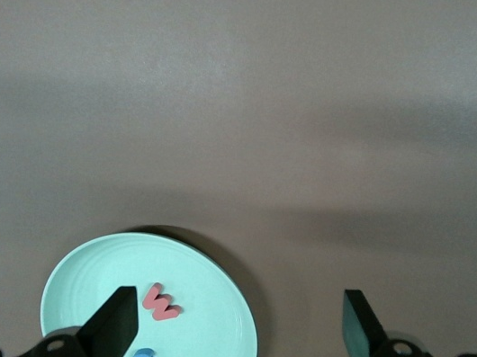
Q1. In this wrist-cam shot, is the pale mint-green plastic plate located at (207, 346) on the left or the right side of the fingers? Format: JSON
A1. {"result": "left"}

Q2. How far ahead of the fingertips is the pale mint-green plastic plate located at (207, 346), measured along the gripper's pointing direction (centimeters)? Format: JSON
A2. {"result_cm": 15.7}

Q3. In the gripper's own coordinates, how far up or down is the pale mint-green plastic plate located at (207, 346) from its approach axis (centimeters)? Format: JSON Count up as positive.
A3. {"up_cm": -11.6}

